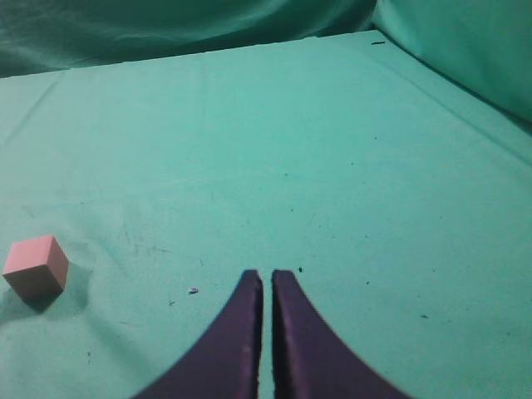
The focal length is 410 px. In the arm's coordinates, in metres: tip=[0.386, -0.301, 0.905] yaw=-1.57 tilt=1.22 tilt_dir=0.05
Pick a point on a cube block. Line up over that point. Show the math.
Cube block: pixel (36, 269)
Where the gripper would land: below the picture
Error right in the picture ≈ -0.175 m
Error up in the picture ≈ 0.099 m
Picture right, in the arm's axes = (cos(yaw), sin(yaw)) = (cos(-1.57), sin(-1.57)) = (0.001, -1.000)
Picture up, in the arm's axes = (-sin(yaw), cos(yaw)) = (1.000, 0.001)
Move = error right * picture right + error up * picture up = -0.175 * (0.001, -1.000) + 0.099 * (1.000, 0.001) = (0.099, 0.175) m
Goal = tip + move = (0.386, -0.301) + (0.099, 0.175) = (0.485, -0.126) m
Distance to move = sqrt(0.099^2 + 0.175^2) = 0.201 m
Already lined up (within 0.02 m)? 0.201 >= 0.02, so no
